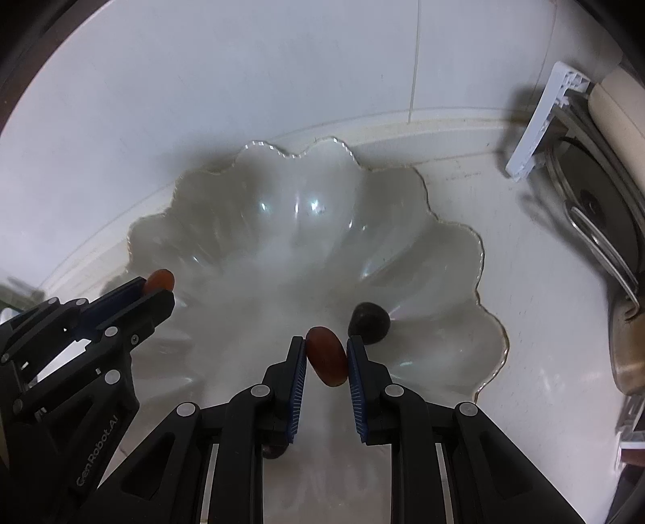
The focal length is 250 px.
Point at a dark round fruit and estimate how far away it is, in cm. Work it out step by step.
Location: (370, 321)
Edges: (351, 315), (387, 332)
Span in the image = sqrt((387 - 351)^2 + (332 - 315)^2) = 40 px
Real span ≈ 2.7 cm
Distance from the camera = focal length * real span / span in the image = 250 * 2.7 / 40 = 16.9 cm
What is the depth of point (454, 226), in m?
0.14
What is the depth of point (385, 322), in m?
0.16
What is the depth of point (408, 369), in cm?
15.1
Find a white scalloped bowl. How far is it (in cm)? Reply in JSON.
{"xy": [272, 246], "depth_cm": 20.6}
